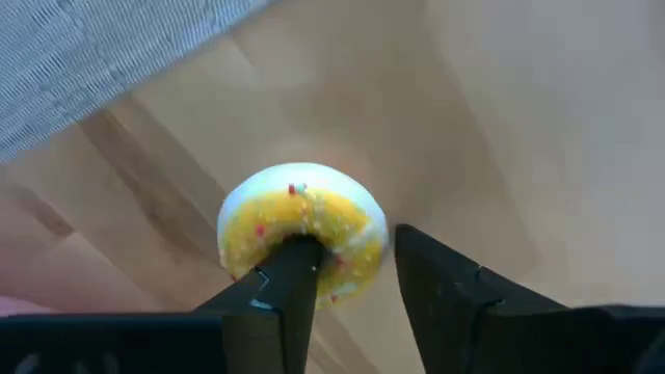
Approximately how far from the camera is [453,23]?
8.9 cm

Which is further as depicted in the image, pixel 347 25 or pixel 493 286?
pixel 347 25

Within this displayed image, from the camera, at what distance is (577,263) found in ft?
0.387

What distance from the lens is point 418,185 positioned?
0.108 metres

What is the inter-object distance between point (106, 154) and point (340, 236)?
0.264 feet

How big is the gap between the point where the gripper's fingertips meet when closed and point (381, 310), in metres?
0.037

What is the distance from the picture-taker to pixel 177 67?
0.317ft

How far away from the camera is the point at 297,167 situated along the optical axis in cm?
10.0

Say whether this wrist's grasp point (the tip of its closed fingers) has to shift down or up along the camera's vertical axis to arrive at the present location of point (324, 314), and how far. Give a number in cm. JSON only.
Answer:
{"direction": "down", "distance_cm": 3.1}

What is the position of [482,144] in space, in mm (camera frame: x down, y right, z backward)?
(-13, 45, -102)

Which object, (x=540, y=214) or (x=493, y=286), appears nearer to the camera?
(x=493, y=286)

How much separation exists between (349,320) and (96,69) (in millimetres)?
121

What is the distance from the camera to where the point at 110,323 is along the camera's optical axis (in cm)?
3.4

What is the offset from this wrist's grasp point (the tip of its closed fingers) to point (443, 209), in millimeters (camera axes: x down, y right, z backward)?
(-11, 26, -2)

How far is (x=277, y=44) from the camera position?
0.305ft

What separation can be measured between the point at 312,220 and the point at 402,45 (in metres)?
0.054

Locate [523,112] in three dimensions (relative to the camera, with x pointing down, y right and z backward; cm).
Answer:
(-2.2, 5.5, -9.8)

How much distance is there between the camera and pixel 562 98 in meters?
0.096

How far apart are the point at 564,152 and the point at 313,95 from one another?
78 mm

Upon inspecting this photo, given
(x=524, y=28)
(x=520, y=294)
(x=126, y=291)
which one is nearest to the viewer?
(x=520, y=294)

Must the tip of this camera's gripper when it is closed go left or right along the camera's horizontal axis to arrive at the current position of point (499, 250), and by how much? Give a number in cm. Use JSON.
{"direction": "right", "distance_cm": 4.7}

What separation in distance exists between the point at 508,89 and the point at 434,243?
0.049 m

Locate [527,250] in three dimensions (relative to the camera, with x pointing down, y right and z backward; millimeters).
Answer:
(22, 68, -117)

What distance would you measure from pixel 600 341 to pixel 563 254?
0.094 meters

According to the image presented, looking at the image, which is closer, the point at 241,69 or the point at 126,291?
the point at 241,69

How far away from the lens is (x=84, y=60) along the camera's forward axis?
9.7cm

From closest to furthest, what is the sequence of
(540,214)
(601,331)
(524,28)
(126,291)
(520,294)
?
(601,331) → (520,294) → (524,28) → (540,214) → (126,291)
